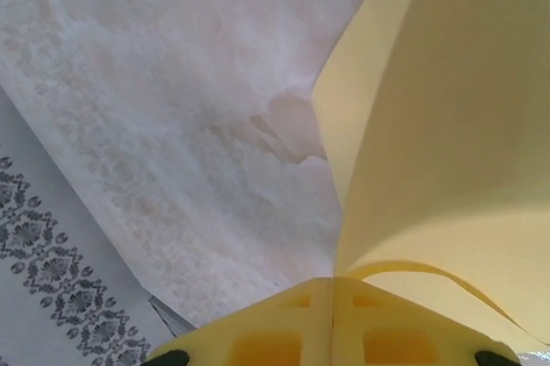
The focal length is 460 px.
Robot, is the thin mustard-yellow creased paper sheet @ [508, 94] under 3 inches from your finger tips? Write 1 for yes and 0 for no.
1
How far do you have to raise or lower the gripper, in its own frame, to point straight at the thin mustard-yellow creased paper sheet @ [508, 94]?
1.5 inches up
